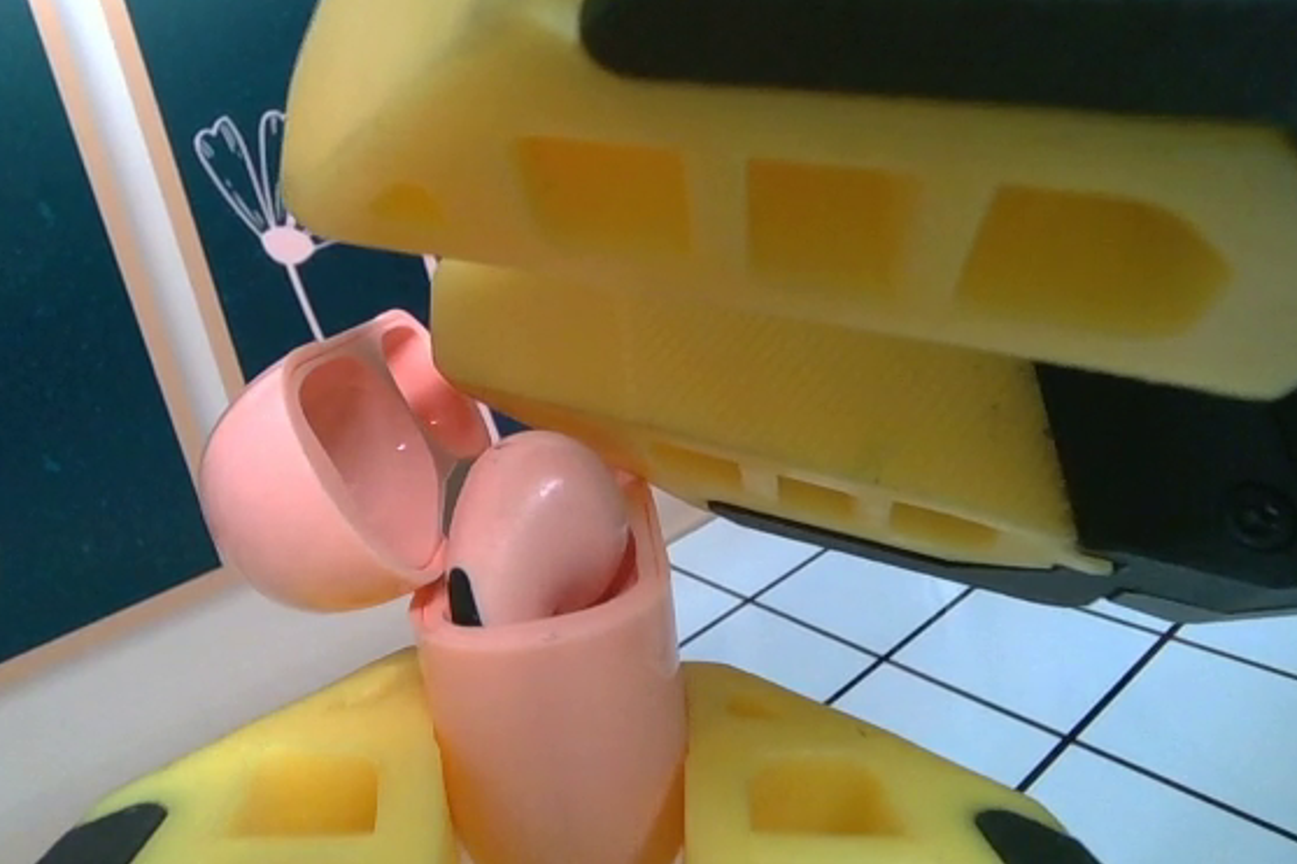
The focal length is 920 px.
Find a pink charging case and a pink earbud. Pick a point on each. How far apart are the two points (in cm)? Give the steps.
Pink charging case: at (555, 737), depth ≈ 6.6 cm
Pink earbud: at (546, 534), depth ≈ 7.1 cm
Difference across the image ≈ 1.4 cm
Depth difference = 7.1 - 6.6 = 0.5 cm
Distance = sqrt(difference across the image^2 + depth difference^2) = sqrt(1.4^2 + 0.5^2) = 1.5 cm
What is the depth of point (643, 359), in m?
0.087
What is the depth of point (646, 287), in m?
0.056
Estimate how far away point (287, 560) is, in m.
0.069
